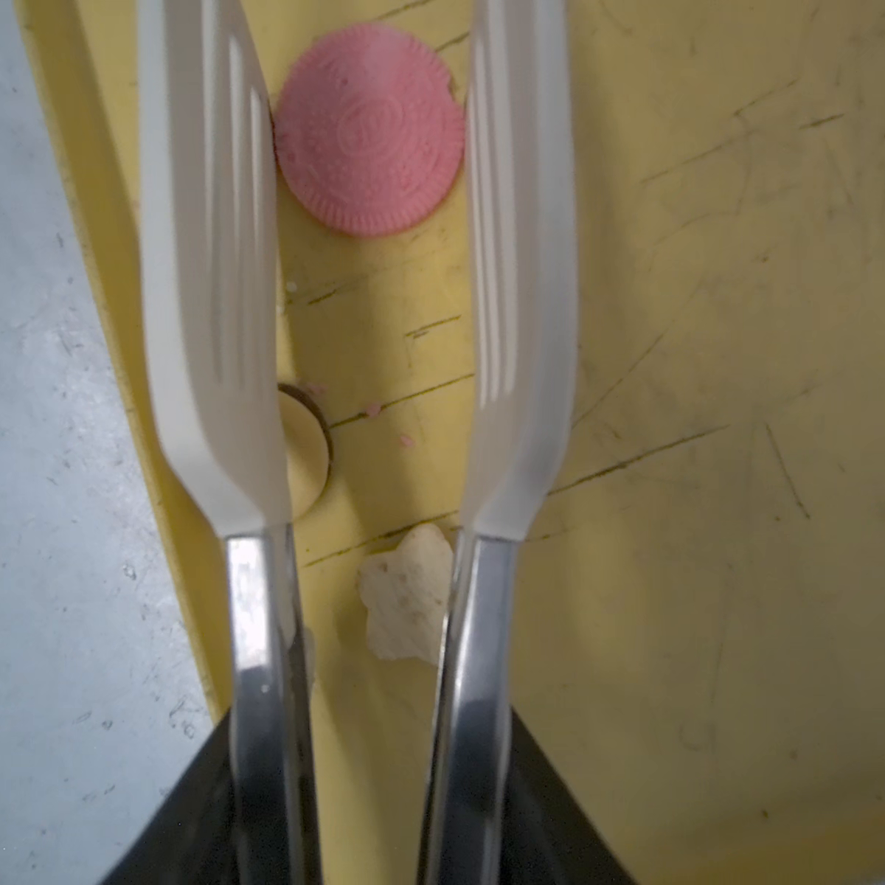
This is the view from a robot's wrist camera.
Operator: Estimate how far the yellow tray seen at 804,650 sits to the left or right of the gripper tips.
[1] left by 108 millimetres
[2] right by 108 millimetres
Robot: 2
Operator: Along the gripper's pointing direction, would the pink cookie seen at 366,112 lie beyond a 200 millimetres advance?
[1] No
[2] Yes
Robot: 1
Operator: What forward advance puts the fingertips level with the yellow tray seen at 804,650?
[1] 9 millimetres
[2] 5 millimetres
[3] 27 millimetres
[4] 15 millimetres
Robot: 3
Operator: lateral/vertical alignment correction for the pink cookie seen at 366,112
[1] left by 2 millimetres, down by 100 millimetres
[2] left by 2 millimetres, up by 100 millimetres
Robot: 2
